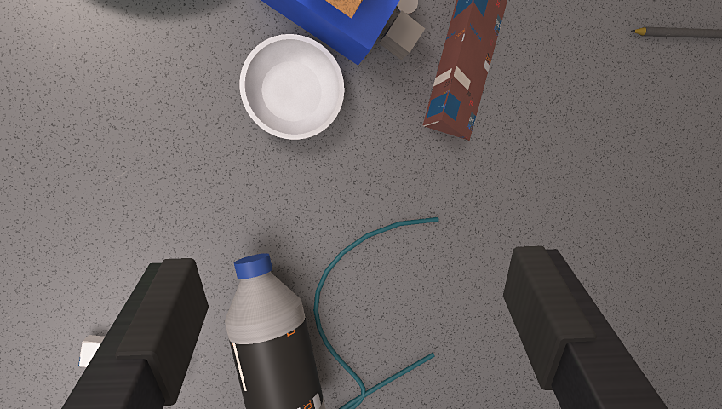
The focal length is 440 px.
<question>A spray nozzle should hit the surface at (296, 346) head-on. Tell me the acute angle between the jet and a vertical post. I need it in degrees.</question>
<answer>about 40°</answer>
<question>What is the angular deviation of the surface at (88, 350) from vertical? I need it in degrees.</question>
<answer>about 90°</answer>
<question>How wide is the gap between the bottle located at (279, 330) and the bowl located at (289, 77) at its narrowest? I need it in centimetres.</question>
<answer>about 10.0 cm</answer>
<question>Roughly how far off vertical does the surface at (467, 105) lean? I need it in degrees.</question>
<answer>about 46°</answer>
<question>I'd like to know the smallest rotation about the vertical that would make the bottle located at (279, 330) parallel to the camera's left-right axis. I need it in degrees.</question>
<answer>about 78°</answer>
